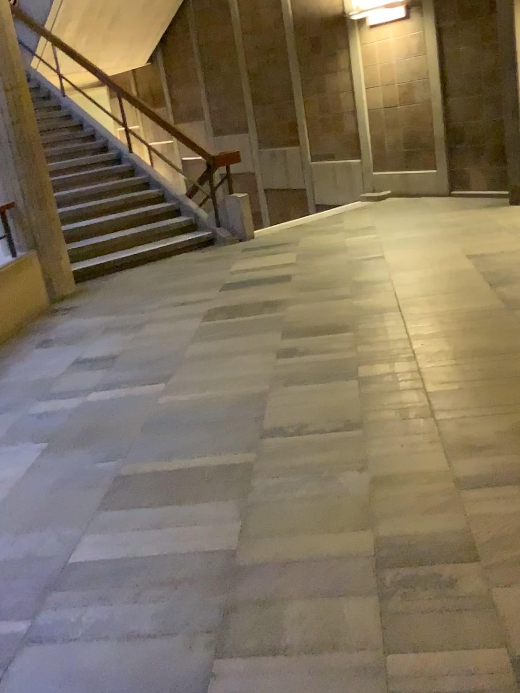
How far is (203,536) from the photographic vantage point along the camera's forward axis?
260 centimetres

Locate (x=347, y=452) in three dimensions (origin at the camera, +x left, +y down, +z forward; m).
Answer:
(-0.35, 0.42, 3.02)

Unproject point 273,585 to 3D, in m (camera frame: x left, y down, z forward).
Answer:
(-0.04, 0.72, 2.28)

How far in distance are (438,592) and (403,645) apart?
229 mm

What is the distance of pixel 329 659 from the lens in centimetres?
196

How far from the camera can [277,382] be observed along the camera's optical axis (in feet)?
12.7

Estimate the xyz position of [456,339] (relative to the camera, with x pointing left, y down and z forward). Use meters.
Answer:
(-1.05, -0.04, 4.00)

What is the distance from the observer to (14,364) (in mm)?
4912

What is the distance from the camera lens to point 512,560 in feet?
7.25

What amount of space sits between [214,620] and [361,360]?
2034mm

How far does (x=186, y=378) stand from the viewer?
4.12m

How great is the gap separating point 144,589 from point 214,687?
0.52 meters

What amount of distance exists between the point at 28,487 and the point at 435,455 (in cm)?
169

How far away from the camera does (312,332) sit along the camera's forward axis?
453 centimetres

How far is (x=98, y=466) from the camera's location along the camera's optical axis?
327 centimetres

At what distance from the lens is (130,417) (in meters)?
3.74
